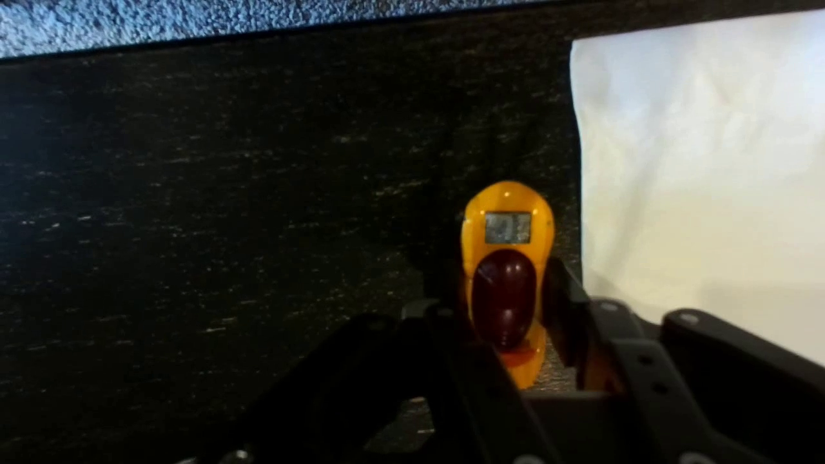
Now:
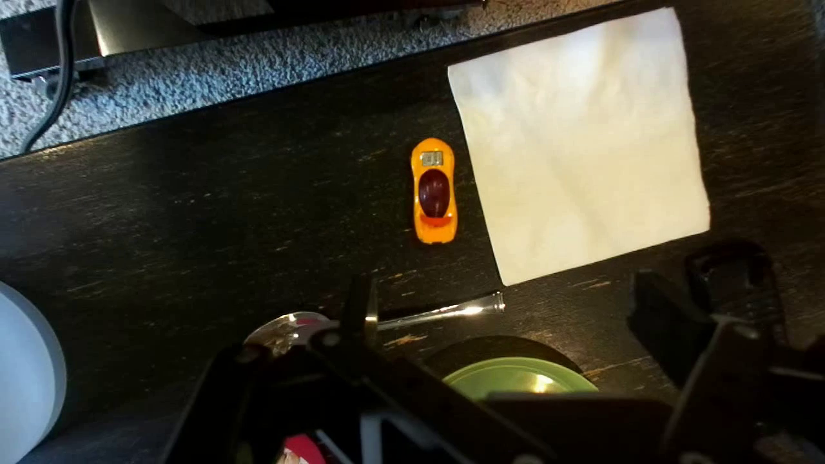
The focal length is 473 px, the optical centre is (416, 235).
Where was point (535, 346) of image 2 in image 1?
out of view
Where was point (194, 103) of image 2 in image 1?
[163, 36]
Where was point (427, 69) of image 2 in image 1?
[532, 42]
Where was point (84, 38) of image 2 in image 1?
out of view
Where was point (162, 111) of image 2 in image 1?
[119, 40]
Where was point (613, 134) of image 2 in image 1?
out of view
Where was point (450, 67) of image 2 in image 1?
[577, 42]
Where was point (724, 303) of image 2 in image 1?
out of view
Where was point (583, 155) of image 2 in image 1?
[784, 242]
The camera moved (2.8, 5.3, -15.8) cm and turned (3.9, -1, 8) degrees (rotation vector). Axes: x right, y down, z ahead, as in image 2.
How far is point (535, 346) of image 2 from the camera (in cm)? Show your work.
Same point in image 1: out of view, so can't triangulate
Depth by eye ≈ 36.5 cm
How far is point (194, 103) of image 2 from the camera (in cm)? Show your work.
Same point in image 1: (163, 36)
Lens distortion: small
With the camera's turn undone = (163, 36) rotated by (-3.9, 1, -8) degrees = (157, 109)
Parallax in x = 157 - 194 = -37 px
Pixels from centre = 157 - 416 = -259 px
Depth = (focal length * move right - pixels from centre * move ahead) / parallax = (473 * 2.8 - (-259) * (-15.8)) / (-37) = (1324.4 - 4092.2) / (-37) = -2767.8 / (-37) = 74.8 cm
